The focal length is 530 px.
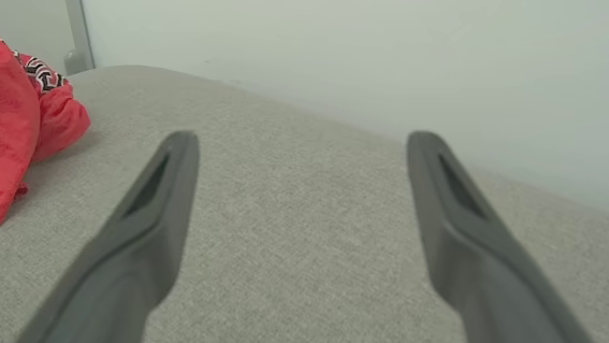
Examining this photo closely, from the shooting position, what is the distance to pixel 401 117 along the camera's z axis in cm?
65.0

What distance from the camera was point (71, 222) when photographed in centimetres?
36.6

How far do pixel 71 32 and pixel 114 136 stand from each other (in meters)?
0.641

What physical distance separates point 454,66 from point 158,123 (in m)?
0.326

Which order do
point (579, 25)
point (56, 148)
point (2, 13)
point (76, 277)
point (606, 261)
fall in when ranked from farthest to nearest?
point (2, 13), point (579, 25), point (56, 148), point (606, 261), point (76, 277)

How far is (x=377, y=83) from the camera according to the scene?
2.126 ft

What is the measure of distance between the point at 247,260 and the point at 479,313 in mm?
266

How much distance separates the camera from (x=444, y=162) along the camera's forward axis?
0.313ft

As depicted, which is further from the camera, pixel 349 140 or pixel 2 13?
pixel 2 13

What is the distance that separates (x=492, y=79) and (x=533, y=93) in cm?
4.4

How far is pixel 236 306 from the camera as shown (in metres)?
0.303

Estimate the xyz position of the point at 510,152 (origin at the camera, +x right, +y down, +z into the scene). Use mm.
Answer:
(228, -23, 583)

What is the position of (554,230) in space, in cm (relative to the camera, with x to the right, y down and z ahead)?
(17.6, 4.1, 37.4)

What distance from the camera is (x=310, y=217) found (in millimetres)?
371

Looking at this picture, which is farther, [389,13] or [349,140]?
[389,13]

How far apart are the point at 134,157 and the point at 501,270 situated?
40.1 cm

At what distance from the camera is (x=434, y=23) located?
570 mm

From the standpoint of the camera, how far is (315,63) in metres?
0.694

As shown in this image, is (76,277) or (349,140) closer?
(76,277)

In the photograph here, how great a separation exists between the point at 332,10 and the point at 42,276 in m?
0.459

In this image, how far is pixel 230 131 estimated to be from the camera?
1.603 ft

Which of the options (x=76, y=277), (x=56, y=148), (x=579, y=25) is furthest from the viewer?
(x=579, y=25)

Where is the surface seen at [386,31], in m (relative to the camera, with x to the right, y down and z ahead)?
(0.097, -0.167, 0.611)
